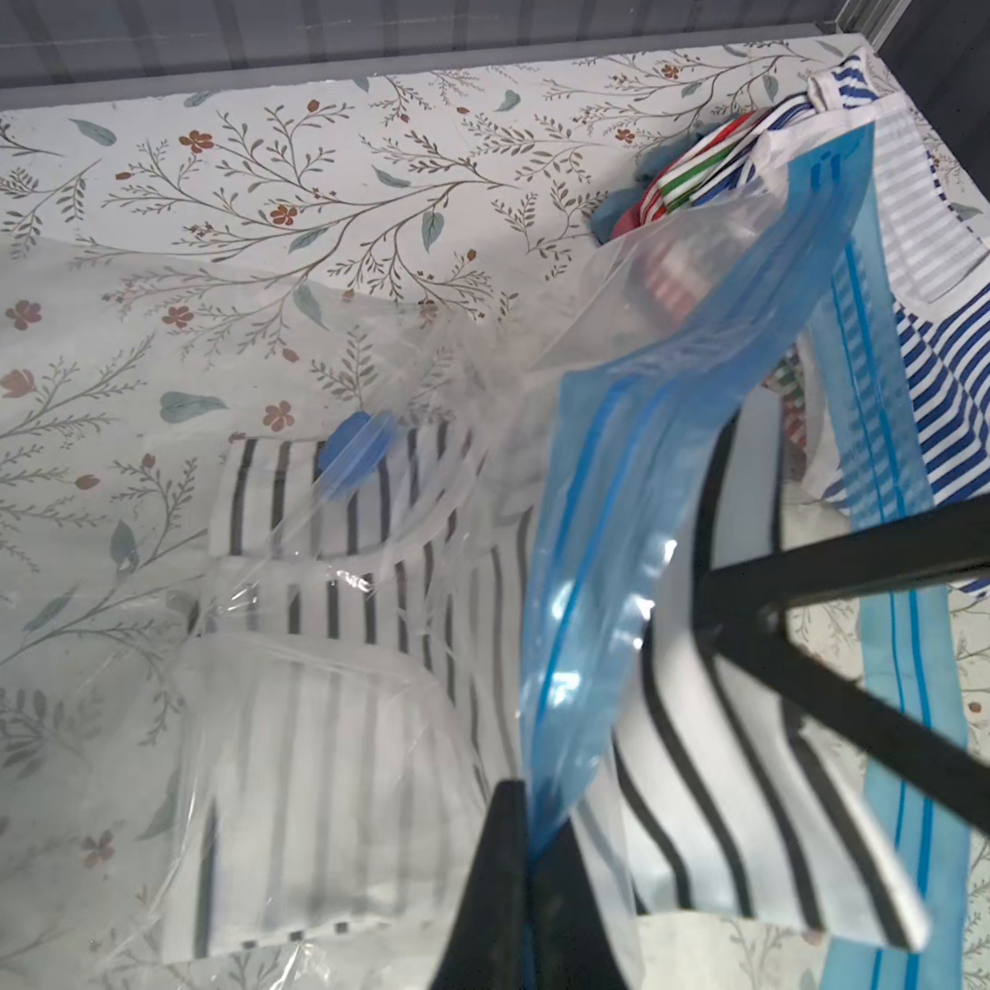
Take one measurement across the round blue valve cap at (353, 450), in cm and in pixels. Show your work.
True size ≈ 5.4 cm
Edge pixels: (322, 496), (379, 413)
Size in the image = √((379 - 322)² + (496 - 413)²) = 101 px
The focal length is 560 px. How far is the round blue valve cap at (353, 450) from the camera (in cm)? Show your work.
Depth = focal length · true size / size in the image = 560 · 5.4 / 101 = 29.9 cm
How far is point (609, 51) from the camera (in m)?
0.479
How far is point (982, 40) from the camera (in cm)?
49.0
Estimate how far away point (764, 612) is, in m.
0.111
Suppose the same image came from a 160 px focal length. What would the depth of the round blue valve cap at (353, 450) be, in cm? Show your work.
Depth = focal length · true size / size in the image = 160 · 5.4 / 101 = 8.6 cm
